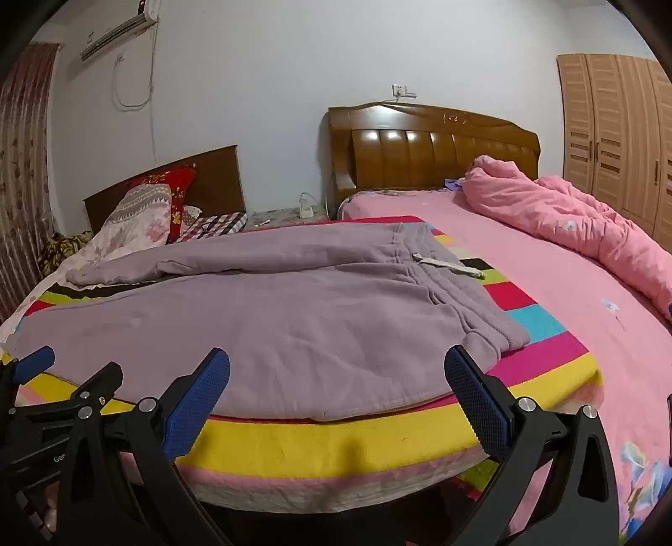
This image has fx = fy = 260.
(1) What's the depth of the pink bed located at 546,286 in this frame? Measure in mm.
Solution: 468 millimeters
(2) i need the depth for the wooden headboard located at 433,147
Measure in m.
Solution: 1.488 meters
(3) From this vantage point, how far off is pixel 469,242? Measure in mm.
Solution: 738 millimeters
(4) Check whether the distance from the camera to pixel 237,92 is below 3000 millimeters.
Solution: Yes
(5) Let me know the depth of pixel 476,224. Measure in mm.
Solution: 900 millimeters
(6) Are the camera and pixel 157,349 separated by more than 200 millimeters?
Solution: Yes
